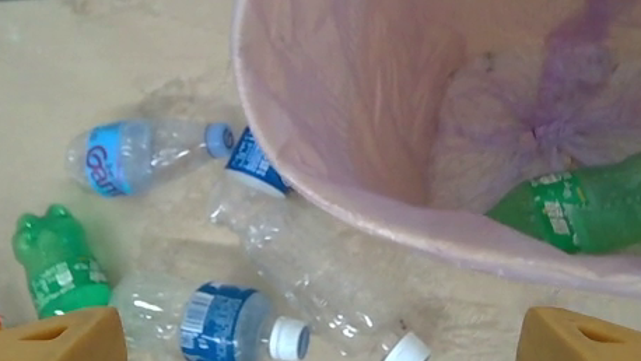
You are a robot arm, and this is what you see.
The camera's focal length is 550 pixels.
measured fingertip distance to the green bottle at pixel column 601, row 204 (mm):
317
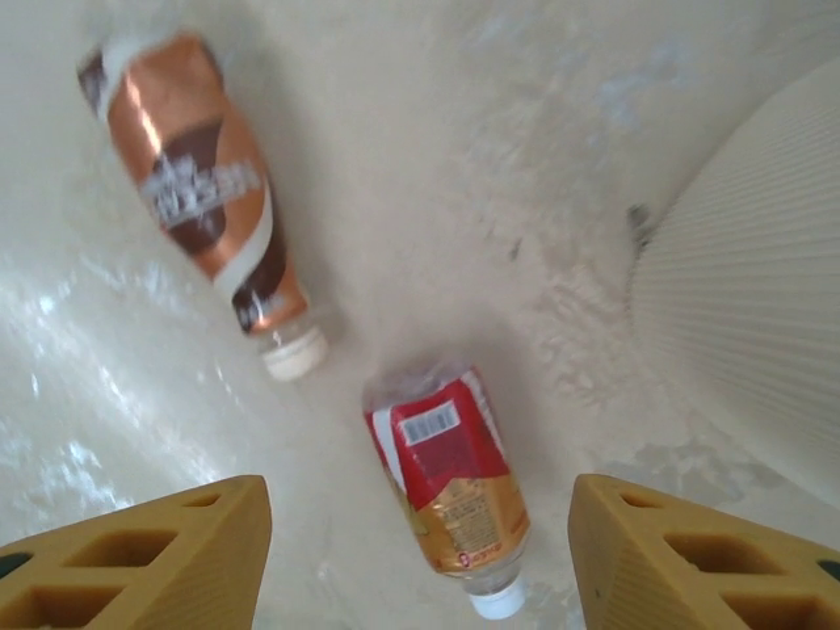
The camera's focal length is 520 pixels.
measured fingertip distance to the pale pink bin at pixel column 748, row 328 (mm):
156
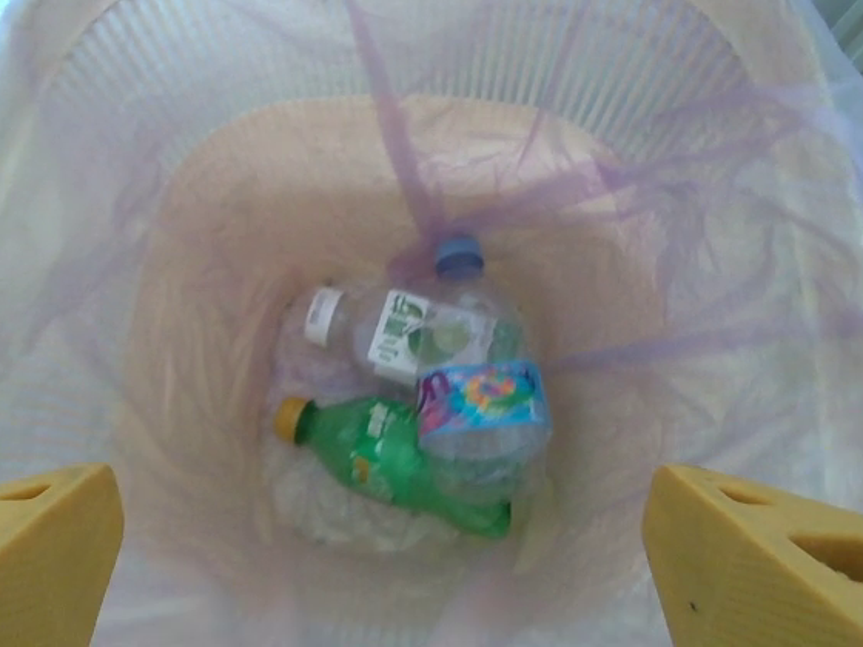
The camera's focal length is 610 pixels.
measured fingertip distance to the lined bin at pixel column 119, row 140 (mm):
196
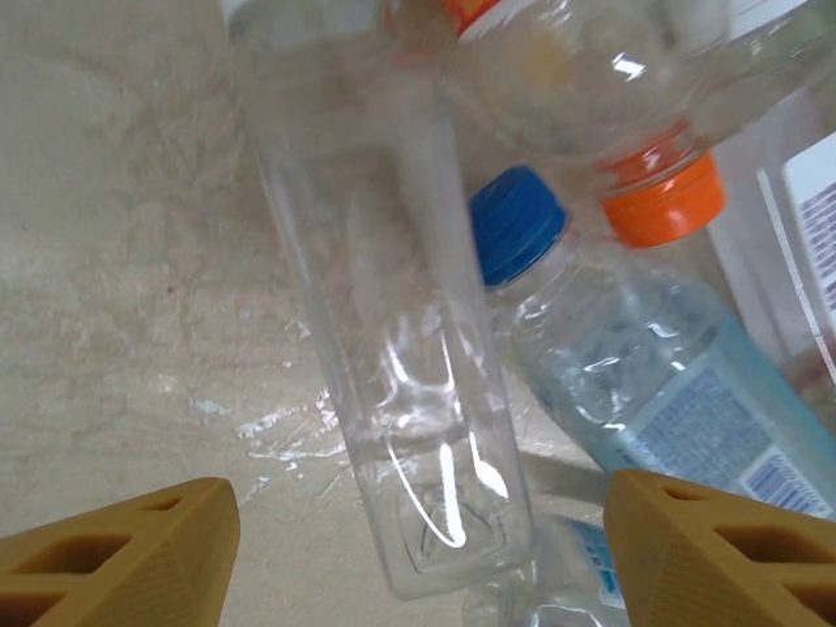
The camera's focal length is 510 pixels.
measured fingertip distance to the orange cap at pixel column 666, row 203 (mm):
98
